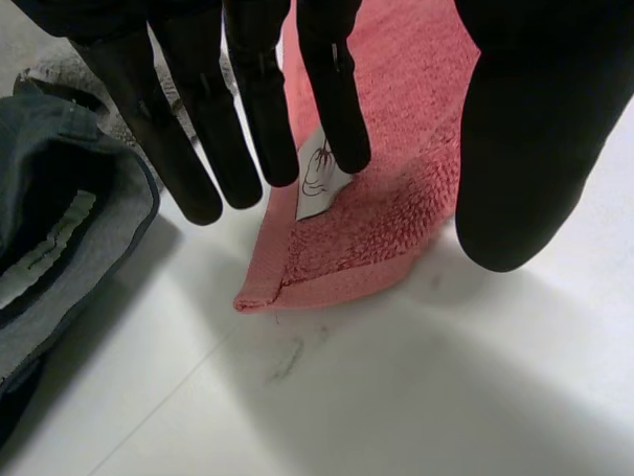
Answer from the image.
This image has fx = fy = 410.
Q: distance between the surface at column 410, row 438 and the surface at column 553, row 278? Roughly is fine. Answer in a sentence.
Answer:
A straight line from the surface at column 410, row 438 to the surface at column 553, row 278 would be 76 millimetres long.
What is the direct line distance between the surface at column 166, row 251 and the surface at column 521, row 421? Roughly is fine. Answer in a sentence.
Answer:
Measured point to point, the surface at column 166, row 251 and the surface at column 521, row 421 are 176 millimetres apart.
Range to the surface at column 166, row 251? Roughly is fine. Answer in a sentence.
Answer:
The surface at column 166, row 251 lies at roughly 216 millimetres from the camera.
Need to know the nearer one: the surface at column 205, row 436 or the surface at column 410, row 438. Answer in a sentence.
Answer:
From the camera's viewpoint, the closer of the surface at column 205, row 436 and the surface at column 410, row 438 is the surface at column 410, row 438.
What's the camera depth reading for the surface at column 113, row 218? Roughly is fine. Answer in a sentence.
Answer:
The surface at column 113, row 218 appears at a camera distance of 199 millimetres.
What is the depth value of the surface at column 21, row 270? Roughly is fine. Answer in a sentence.
Answer:
The range from the camera to the surface at column 21, row 270 is 199 millimetres.
